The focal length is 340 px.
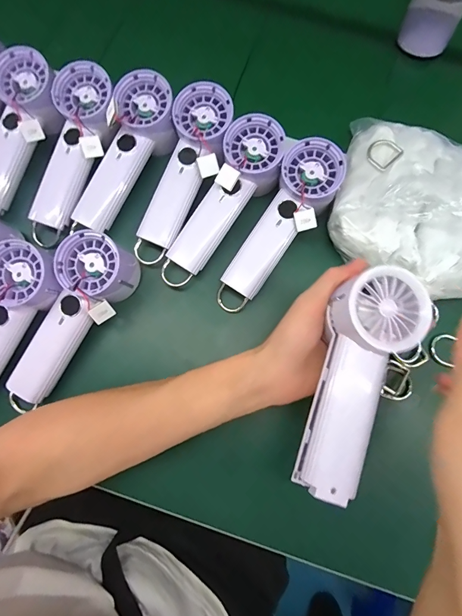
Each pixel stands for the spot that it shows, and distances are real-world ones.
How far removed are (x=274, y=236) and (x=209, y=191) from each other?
8.5cm

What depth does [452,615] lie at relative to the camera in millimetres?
194

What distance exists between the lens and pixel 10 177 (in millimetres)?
375

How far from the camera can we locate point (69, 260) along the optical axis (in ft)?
1.060

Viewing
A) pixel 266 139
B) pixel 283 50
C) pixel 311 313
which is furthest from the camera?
pixel 283 50

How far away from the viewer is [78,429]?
28.5 cm

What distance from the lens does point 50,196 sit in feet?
1.208

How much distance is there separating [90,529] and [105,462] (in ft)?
0.685

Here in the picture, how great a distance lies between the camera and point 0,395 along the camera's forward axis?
0.345 m

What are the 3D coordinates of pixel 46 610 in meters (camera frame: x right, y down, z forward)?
(-0.154, 0.253, 0.286)

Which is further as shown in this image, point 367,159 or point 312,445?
point 367,159

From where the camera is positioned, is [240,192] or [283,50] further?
[283,50]

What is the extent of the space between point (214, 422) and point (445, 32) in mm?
547

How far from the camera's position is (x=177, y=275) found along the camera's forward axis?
0.379m

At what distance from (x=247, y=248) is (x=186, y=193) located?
88mm

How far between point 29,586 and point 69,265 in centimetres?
27.1

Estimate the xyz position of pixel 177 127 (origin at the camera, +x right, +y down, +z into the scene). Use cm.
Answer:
(-5.6, -18.8, 35.7)

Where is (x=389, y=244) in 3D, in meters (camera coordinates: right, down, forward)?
(0.158, -0.063, 0.341)

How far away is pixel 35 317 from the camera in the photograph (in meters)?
0.343

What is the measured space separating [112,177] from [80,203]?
0.045 m

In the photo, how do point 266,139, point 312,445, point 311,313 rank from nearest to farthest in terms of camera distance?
1. point 312,445
2. point 311,313
3. point 266,139

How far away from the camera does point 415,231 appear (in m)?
0.354

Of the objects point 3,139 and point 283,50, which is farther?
point 283,50
